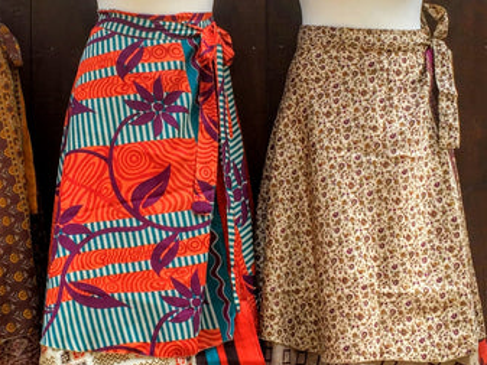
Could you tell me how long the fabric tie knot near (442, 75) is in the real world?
~0.31 m.
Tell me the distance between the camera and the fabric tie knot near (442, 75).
~2.40 m.
